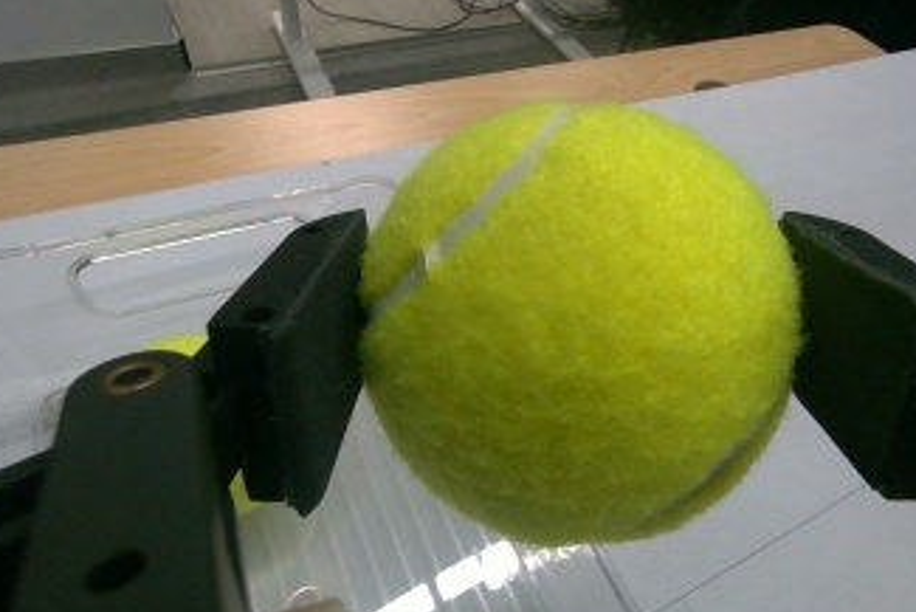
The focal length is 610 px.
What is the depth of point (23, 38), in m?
1.507
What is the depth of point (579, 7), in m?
2.237
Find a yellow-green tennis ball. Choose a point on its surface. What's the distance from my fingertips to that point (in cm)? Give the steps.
Where the fingertips would meet: at (559, 281), depth ≈ 10.8 cm
Yellow-green tennis ball: at (579, 277), depth ≈ 7.8 cm
Ahead = object depth − fingertip depth = 7.8 − 10.8 = -3.0 cm
Right of the fingertips ≈ 0.1 cm
Down from the fingertips ≈ 0.1 cm
Straight-line distance = √(ahead² + right² + down²) = √((-3.0)² + 0.1² + 0.1²) = 3.0 cm
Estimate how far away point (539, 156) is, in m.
0.083
